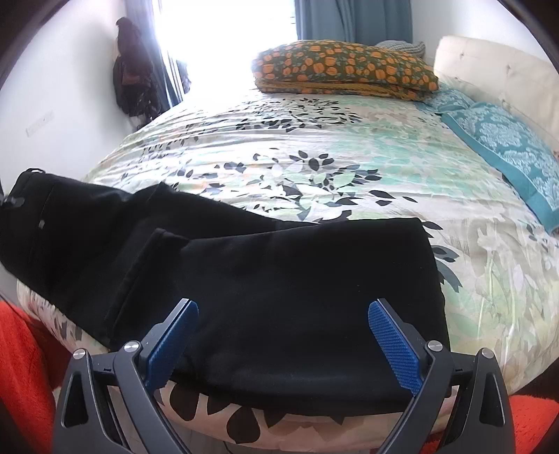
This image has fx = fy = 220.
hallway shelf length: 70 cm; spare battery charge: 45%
Q: Guess how far the bed near (349,167) is from the lens. Measure in cm. Leave out the unit.
A: 35.2
Q: I want to know how far the surface at (444,285) is from the camera. Measure in cm. Leave out the unit.
A: 17.6
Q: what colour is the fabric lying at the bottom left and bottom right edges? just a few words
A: bright red-orange
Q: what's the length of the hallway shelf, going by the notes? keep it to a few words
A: 70 cm
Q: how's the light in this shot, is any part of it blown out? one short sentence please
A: it's bright, and the area around the window at the back is blown out to white.
Q: Based on this photo, what's the distance between the bed near (349,167) and the surface at (310,200), in cm? Leave out the unit.
A: 12.8
Q: Looking from the camera, how much further away is the surface at (310,200) than the surface at (215,352), in cm? Leave out the unit.
A: 14.0
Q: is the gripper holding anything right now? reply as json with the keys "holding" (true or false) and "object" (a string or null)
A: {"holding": false, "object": null}
